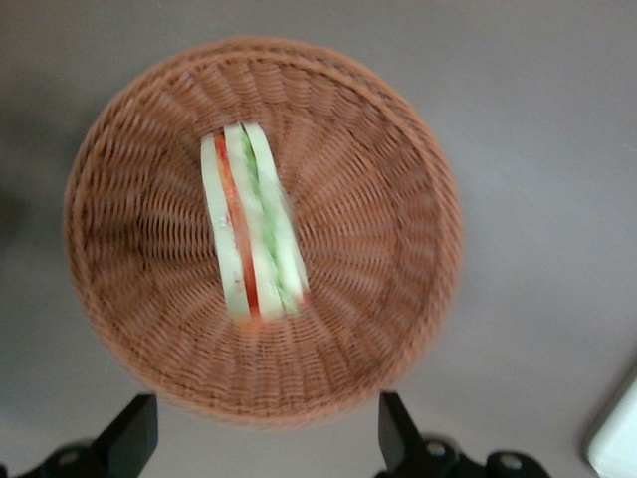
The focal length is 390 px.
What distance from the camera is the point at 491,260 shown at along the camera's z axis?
33.7cm

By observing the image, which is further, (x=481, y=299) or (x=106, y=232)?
(x=481, y=299)

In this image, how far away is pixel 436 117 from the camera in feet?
1.03

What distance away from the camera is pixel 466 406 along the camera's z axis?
363mm

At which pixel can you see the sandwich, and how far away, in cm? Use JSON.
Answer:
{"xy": [251, 234], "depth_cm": 22.6}

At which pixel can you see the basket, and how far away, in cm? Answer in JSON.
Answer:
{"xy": [398, 300], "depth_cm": 31.4}

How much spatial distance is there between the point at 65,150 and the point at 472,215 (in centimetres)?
34.3

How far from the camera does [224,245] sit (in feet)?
0.73

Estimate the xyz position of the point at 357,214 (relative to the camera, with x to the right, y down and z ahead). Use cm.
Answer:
(3.0, -2.4, 31.7)

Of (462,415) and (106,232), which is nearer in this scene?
(106,232)

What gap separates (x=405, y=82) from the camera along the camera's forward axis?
1.011ft

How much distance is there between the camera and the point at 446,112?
314 millimetres

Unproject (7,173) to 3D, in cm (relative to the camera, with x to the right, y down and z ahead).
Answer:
(-25.8, -5.8, 31.6)

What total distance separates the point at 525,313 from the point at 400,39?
0.850ft

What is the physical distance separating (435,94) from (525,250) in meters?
0.15

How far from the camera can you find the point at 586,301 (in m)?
0.34

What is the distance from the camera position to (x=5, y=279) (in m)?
0.33

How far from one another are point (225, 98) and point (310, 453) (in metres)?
0.33
